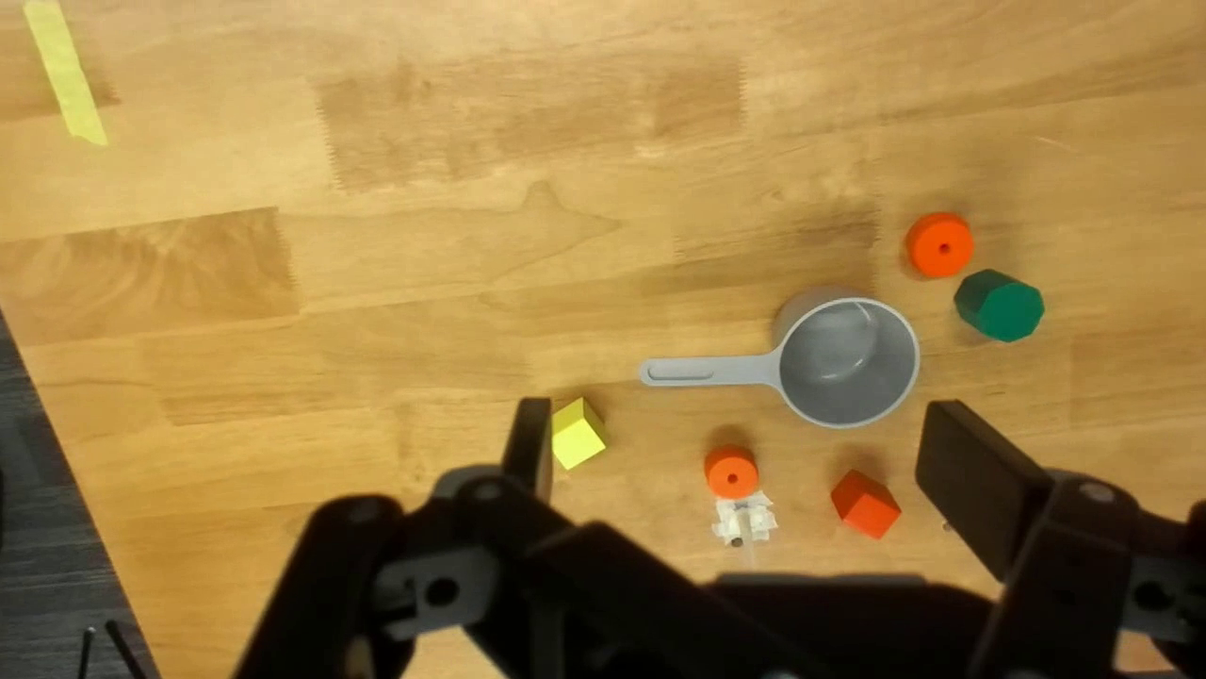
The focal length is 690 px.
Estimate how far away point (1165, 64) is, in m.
0.412
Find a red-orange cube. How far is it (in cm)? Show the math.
Position in the image: (867, 506)
Opposite edges: (848, 526), (880, 482)
Size in the image = √((880 − 848)² + (526 − 482)²) = 54 px
Physical size ≈ 4.1 cm
Depth = focal length × physical size / size in the image = 690 × 4.1 / 54 = 52.4 cm
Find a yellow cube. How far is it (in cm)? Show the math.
Position in the image: (578, 435)
Opposite edges: (559, 408), (589, 459)
Size in the image = √((589 − 559)² + (459 − 408)²) = 59 px
Physical size ≈ 4.3 cm
Depth = focal length × physical size / size in the image = 690 × 4.3 / 59 = 50.3 cm
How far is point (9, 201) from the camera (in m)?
0.478
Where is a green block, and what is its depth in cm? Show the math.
Position in the image: (1005, 307)
Opposite edges: (984, 336), (1010, 278)
Size in the image = √((1010 − 984)² + (336 − 278)²) = 64 px
Physical size ≈ 3.8 cm
Depth = focal length × physical size / size in the image = 690 × 3.8 / 64 = 41.0 cm
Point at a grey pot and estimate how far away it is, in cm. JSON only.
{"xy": [849, 363], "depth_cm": 48.1}
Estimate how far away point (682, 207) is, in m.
0.454
